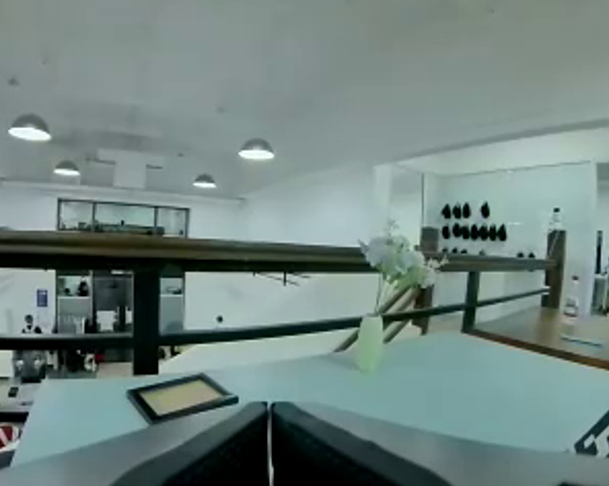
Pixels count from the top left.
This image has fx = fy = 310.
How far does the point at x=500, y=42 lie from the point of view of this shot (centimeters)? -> Maybe 259.7 cm.
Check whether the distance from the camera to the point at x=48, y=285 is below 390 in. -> yes
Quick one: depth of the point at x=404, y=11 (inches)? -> It's roughly 109.3 in from the lens.
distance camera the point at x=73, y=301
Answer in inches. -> Roughly 213.2 in.
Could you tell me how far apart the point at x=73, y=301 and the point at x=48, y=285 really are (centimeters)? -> About 69.1 cm apart.
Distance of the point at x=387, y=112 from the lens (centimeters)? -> 372.7 cm from the camera.
